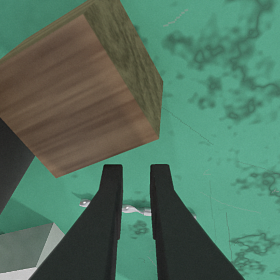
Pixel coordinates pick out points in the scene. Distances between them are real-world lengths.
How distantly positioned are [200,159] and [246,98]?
0.037 meters

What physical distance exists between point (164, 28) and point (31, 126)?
2.32 inches

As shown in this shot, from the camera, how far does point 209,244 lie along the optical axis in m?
0.066

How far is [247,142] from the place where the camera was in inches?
5.38

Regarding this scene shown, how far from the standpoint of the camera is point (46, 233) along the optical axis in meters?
0.179

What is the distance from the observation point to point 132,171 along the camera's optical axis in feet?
0.505

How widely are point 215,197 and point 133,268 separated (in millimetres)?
87

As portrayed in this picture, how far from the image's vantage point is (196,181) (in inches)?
6.05

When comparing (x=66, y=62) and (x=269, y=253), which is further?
(x=269, y=253)

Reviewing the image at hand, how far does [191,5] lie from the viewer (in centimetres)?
10.5

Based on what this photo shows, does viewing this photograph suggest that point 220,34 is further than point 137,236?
No

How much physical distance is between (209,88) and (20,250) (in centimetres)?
14.2

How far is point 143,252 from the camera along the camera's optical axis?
19.4cm

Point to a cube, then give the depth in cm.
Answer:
[78, 88], 8.3 cm

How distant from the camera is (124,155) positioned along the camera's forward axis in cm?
14.8

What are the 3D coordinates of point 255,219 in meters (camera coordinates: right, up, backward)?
(0.064, -0.044, -0.166)

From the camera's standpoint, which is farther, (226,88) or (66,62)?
(226,88)

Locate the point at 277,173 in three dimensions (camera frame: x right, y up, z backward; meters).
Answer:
(0.066, -0.016, -0.145)
